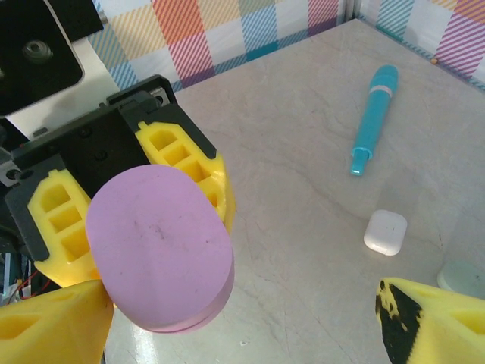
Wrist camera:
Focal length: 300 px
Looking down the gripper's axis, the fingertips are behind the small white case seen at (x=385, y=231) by 244 mm.
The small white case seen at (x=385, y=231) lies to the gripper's right.
